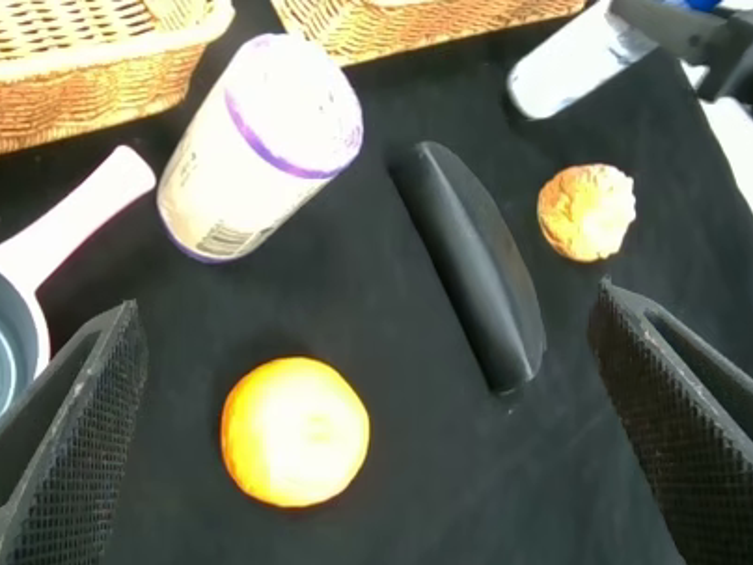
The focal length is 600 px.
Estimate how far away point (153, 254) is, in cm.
31.5
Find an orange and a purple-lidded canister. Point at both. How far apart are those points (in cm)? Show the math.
Orange: at (295, 413), depth ≈ 28.4 cm
Purple-lidded canister: at (274, 133), depth ≈ 24.3 cm
Offset across the image ≈ 11.8 cm
Depth offset = 28.4 - 24.3 = 4.1 cm
Distance = √(offset across the image² + depth offset²) = √(11.8² + 4.1²) = 12.5 cm
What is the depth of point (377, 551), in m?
0.34
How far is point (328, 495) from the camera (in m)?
0.29
